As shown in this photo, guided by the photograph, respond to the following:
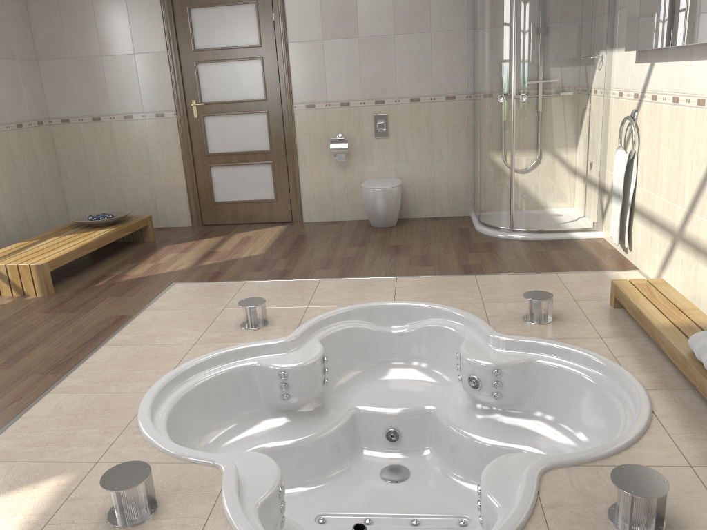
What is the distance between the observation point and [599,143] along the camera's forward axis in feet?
14.4

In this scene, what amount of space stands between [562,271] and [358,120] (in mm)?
2353

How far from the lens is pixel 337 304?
11.6ft

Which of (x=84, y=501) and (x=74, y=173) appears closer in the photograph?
(x=84, y=501)

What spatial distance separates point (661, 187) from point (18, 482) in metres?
3.37

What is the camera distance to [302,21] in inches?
203

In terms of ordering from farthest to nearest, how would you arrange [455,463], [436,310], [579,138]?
[579,138], [436,310], [455,463]

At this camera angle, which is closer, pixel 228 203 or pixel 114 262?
pixel 114 262

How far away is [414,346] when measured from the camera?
3.44 meters

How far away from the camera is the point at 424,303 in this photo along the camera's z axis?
3.43m

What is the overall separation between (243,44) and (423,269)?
2685 millimetres

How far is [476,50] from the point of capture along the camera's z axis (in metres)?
4.88

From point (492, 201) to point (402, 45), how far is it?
1.55 metres

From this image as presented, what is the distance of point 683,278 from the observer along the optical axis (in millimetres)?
3166

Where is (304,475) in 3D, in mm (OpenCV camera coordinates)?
(-236, 1023, 2970)

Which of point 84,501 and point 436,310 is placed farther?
point 436,310

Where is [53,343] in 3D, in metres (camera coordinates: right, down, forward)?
(-1.59, 0.42, 3.25)

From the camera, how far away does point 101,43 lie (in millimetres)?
5376

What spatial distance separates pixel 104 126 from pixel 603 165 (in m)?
4.28

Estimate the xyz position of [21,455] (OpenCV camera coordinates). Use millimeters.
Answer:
(-1218, 699, 2243)

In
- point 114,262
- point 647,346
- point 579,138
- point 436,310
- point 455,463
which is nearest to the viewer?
point 647,346

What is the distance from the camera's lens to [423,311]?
3.42m

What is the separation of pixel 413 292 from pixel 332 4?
9.16 ft
